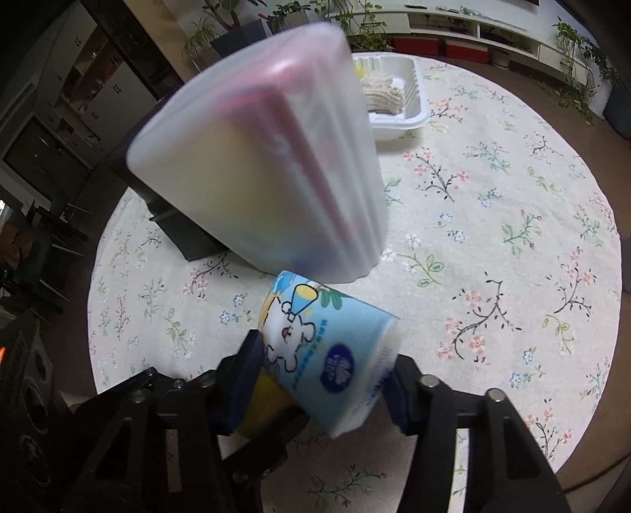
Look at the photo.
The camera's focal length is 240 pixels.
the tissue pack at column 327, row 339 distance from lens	93 millimeters
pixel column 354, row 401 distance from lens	84 millimeters
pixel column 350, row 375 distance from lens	84 millimeters
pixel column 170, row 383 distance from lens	116 millimeters
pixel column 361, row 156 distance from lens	88 millimeters
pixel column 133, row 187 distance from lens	132 millimeters
